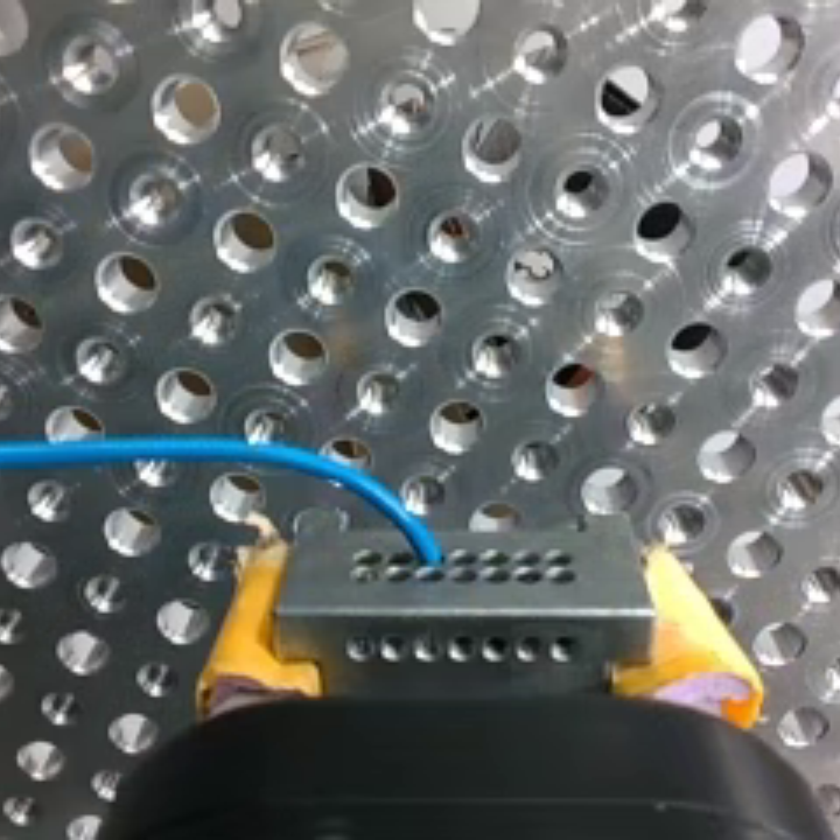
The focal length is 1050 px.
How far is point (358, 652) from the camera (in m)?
0.114
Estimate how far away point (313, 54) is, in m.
0.148
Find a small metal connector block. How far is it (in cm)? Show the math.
Pixel: (509, 621)
Edge pixels: (277, 618), (648, 604)
Size in the image = sqrt((648 - 277)^2 + (618 - 604)^2) = 371 px
Physical size ≈ 3.9 cm
Depth = focal length * physical size / size in the image = 1050 * 3.9 / 371 = 11.0 cm
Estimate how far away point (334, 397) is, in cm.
17.1
